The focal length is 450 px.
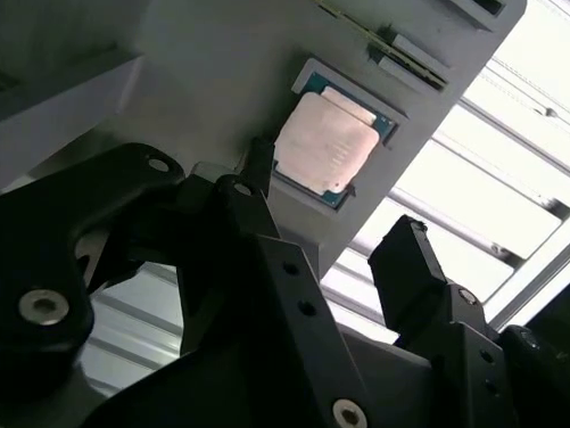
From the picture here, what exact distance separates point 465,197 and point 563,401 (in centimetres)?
17.5

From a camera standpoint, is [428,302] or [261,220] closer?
[261,220]

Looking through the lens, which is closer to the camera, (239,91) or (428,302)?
(428,302)

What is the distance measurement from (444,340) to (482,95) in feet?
0.56

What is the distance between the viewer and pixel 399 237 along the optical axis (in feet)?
0.47

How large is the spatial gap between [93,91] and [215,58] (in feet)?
0.20

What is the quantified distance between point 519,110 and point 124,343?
28.7cm

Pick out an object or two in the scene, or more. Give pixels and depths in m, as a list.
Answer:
- cpu (327, 148): 0.220 m

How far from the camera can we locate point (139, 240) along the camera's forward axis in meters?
0.10

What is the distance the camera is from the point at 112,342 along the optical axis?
0.32 m

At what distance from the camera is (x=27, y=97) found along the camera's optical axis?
141 mm

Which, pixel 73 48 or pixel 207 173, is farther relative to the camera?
pixel 73 48

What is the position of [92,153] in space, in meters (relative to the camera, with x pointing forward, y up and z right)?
(0.244, 0.032, -0.102)

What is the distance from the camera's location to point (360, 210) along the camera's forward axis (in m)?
0.25

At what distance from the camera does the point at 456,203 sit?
0.25m

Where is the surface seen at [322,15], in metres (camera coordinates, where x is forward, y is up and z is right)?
(0.206, 0.091, 0.017)

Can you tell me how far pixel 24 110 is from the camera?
0.438 ft

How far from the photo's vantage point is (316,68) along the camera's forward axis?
206mm
